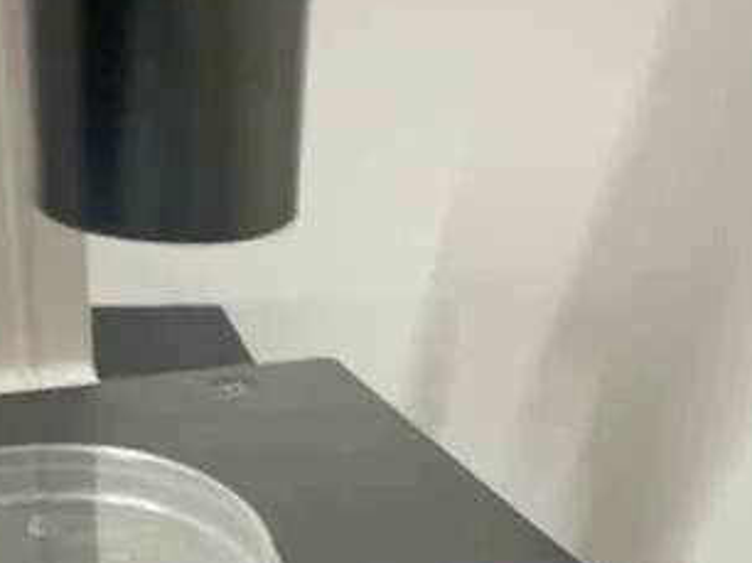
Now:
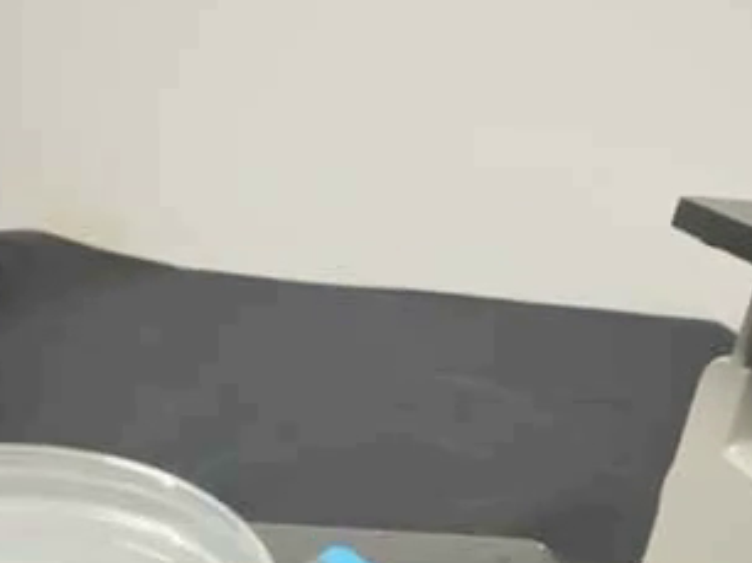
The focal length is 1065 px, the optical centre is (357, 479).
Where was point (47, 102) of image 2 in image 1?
out of view
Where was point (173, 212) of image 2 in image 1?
out of view
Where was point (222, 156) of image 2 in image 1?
out of view
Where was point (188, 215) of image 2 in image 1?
out of view
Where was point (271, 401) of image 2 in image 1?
out of view
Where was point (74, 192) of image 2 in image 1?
out of view
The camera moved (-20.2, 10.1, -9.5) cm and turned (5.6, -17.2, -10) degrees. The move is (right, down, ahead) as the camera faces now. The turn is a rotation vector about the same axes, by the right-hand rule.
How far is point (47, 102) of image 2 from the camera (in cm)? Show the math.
In image 1: out of view, so can't triangulate
Estimated depth ~ 99.2 cm
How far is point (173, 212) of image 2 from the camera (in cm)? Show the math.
In image 1: out of view, so can't triangulate
Estimated depth ~ 102.6 cm
